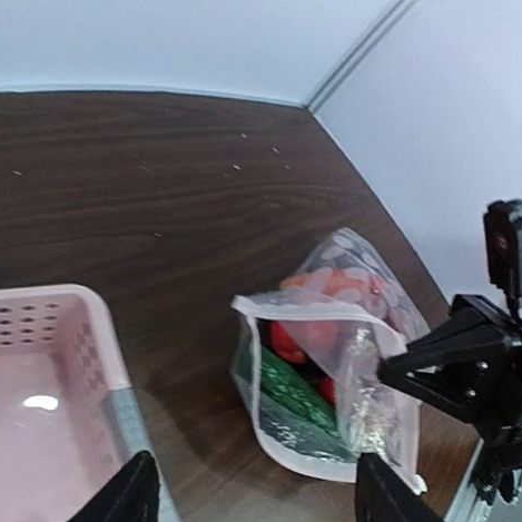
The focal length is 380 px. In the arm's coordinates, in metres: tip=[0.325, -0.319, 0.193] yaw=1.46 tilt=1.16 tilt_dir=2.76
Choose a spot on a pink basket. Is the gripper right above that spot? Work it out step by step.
Pink basket: pixel (15, 417)
Where the gripper would land: (116, 493)
Error right in the image ≈ -0.079 m
Error up in the image ≈ 0.035 m
Image right, in the arm's axes = (cos(yaw), sin(yaw)) = (cos(1.46), sin(1.46)) = (0.111, 0.994)
Image up, in the arm's axes = (-sin(yaw), cos(yaw)) = (-0.994, 0.111)
Move = error right × image right + error up × image up = -0.079 × (0.111, 0.994) + 0.035 × (-0.994, 0.111) = (-0.044, -0.075) m
Goal = tip + move = (0.325, -0.319) + (-0.044, -0.075) = (0.281, -0.394) m
Length of the move = √((-0.044)² + (-0.075)²) = 0.087 m
Lined up (within 0.02 m)? 0.087 ≥ 0.02, so no
